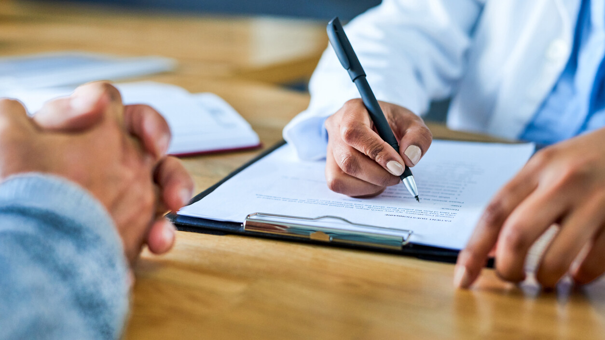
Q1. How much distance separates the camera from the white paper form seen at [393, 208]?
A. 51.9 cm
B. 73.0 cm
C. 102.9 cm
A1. A

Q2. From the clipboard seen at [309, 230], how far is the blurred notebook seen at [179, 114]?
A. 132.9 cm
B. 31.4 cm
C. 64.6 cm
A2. B

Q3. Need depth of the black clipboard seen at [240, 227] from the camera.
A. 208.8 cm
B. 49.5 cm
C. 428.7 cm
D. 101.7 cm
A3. B

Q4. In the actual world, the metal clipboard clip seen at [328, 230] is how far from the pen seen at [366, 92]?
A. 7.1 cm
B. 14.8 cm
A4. B

